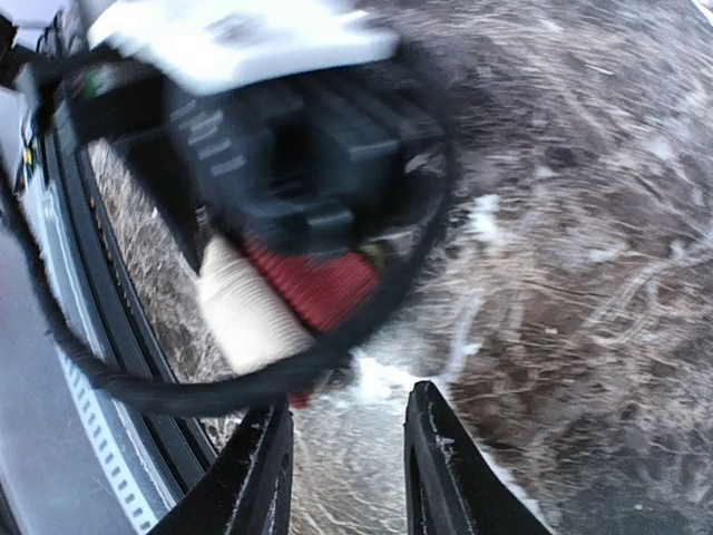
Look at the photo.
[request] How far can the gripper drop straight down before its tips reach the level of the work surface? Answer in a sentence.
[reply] The fingertips are 66 mm off the work surface.
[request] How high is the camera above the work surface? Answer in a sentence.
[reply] The lens's height over the work surface is 142 mm.
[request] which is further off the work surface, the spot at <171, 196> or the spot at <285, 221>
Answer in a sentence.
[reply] Of the spot at <171, 196> and the spot at <285, 221>, the spot at <285, 221> is higher.
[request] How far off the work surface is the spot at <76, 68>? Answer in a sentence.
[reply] The spot at <76, 68> is 108 mm above the work surface.
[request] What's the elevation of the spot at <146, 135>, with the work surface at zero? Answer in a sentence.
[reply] Measured up from the work surface, the spot at <146, 135> is at 82 mm.
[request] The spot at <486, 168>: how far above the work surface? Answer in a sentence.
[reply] Relative to the work surface, the height of the spot at <486, 168> is 0 mm.
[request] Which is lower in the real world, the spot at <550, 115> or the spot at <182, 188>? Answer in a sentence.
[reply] Of the spot at <550, 115> and the spot at <182, 188>, the spot at <550, 115> is lower.
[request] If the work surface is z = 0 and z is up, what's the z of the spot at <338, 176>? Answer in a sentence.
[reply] Measured up from the work surface, the spot at <338, 176> is at 98 mm.
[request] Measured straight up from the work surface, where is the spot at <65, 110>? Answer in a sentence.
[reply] The spot at <65, 110> is 106 mm above the work surface.
